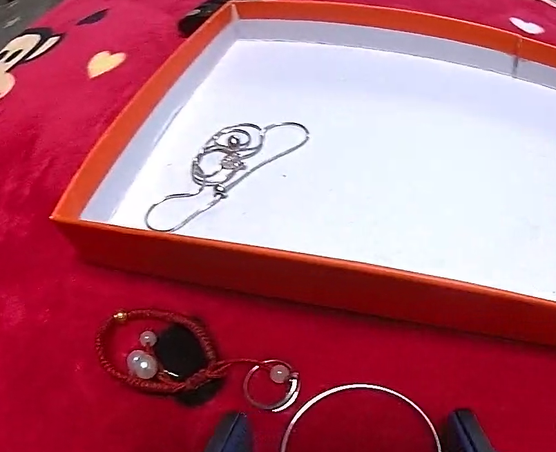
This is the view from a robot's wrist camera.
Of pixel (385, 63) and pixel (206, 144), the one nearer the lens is pixel (206, 144).
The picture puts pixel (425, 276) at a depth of 11.2cm.
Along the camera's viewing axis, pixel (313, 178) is 18.1cm out.
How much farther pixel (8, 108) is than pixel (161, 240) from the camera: 12.6cm.
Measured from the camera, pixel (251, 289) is 14.4cm away.
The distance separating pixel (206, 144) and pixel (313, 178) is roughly 5.7cm.
